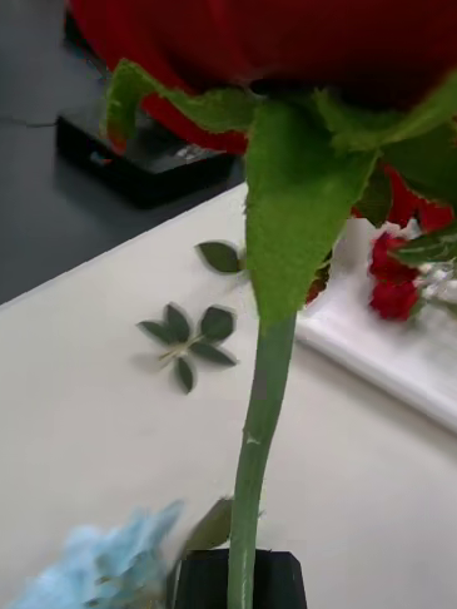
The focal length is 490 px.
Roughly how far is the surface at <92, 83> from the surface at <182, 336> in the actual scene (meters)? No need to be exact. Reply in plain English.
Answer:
The surface at <92, 83> and the surface at <182, 336> sit about 2.9 m from each other.
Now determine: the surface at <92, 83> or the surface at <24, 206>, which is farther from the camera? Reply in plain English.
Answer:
Between the surface at <92, 83> and the surface at <24, 206>, the greater distance from the camera belongs to the surface at <92, 83>.
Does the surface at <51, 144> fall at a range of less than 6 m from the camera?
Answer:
Yes.
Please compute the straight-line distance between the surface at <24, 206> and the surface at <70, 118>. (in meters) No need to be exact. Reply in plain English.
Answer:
As the crow flies, the surface at <24, 206> to the surface at <70, 118> is 0.5 m.
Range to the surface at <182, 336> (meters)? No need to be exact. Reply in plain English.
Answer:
In camera coordinates, the surface at <182, 336> has a depth of 0.6 m.
